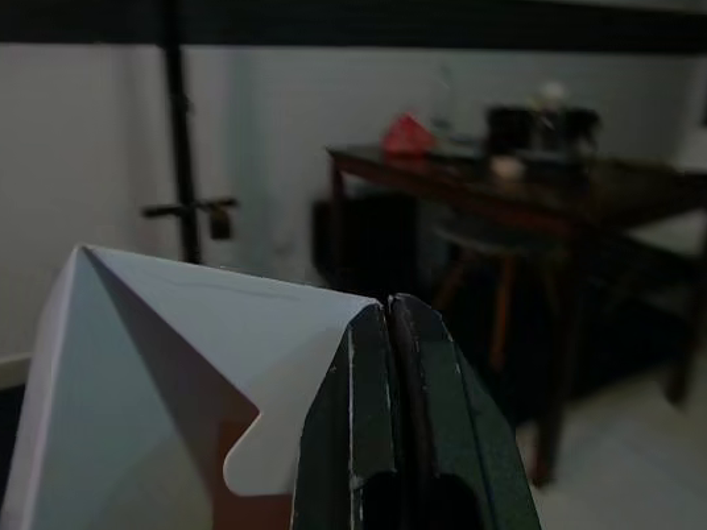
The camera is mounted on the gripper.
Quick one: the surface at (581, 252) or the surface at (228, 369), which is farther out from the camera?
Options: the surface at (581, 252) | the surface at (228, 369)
the surface at (581, 252)
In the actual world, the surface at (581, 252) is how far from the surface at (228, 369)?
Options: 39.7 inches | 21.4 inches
39.7 inches
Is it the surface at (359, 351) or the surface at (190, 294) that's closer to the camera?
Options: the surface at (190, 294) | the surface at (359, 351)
the surface at (359, 351)
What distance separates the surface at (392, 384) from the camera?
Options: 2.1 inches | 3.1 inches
3.1 inches
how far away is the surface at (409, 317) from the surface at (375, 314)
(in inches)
0.2 inches
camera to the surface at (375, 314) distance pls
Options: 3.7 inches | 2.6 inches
3.7 inches
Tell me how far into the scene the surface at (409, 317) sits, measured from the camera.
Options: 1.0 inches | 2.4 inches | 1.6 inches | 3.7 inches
3.7 inches
